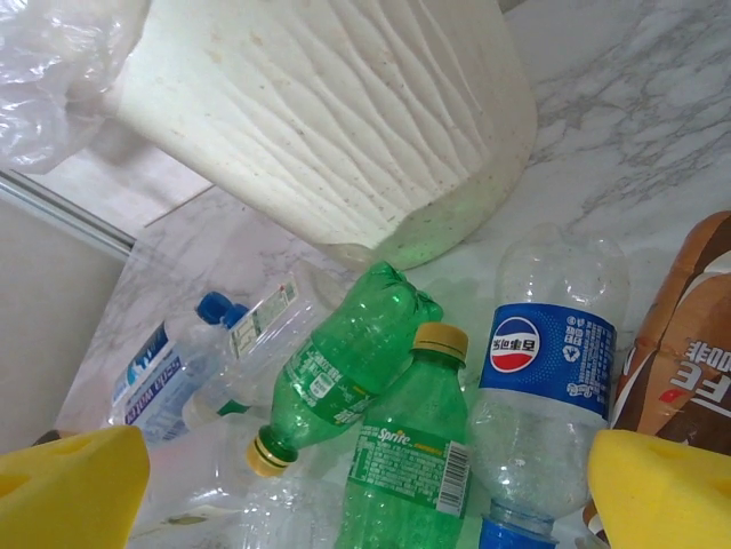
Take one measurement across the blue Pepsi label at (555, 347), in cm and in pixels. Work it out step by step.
Physical span ≈ 4.0 cm
Edges: (543, 396), (565, 307)
Apparent span = √((565 - 543)² + (396 - 307)²) = 92 px
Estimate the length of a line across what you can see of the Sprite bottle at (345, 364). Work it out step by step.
Physical span ≈ 15.7 cm
Edges: (253, 470), (413, 287)
Apparent span = √((413 - 253)² + (470 - 287)²) = 243 px
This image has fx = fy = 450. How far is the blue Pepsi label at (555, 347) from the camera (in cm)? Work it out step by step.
Distance = focal length × physical span / apparent span = 450 × 4.0 / 92 = 19.6 cm
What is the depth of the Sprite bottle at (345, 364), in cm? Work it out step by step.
Distance = focal length × physical span / apparent span = 450 × 15.7 / 243 = 29.1 cm
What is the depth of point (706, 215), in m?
0.232
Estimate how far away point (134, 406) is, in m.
0.394
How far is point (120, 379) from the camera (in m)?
0.449
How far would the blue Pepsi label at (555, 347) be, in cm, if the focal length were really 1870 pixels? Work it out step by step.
Distance = focal length × physical span / apparent span = 1870 × 4.0 / 92 = 81.3 cm
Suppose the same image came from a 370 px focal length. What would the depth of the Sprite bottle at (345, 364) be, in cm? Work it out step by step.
Distance = focal length × physical span / apparent span = 370 × 15.7 / 243 = 23.9 cm
